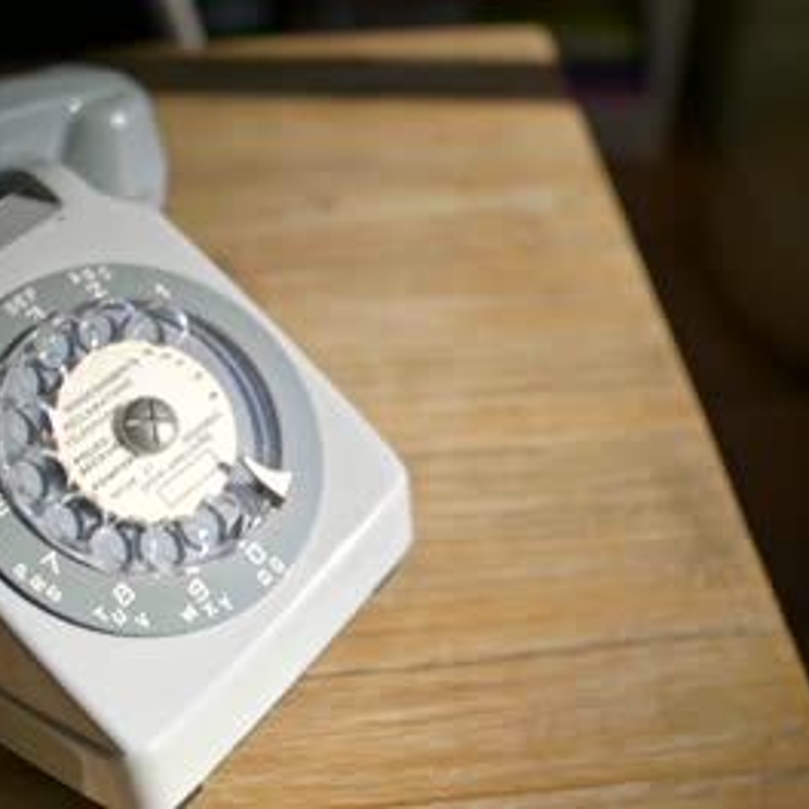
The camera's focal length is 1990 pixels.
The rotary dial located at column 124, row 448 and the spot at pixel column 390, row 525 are 7.9 centimeters apart.
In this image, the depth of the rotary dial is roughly 52.4 centimeters.
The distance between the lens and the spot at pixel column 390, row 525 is 55.5 centimeters.
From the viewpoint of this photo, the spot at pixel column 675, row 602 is 57.5 centimeters away.
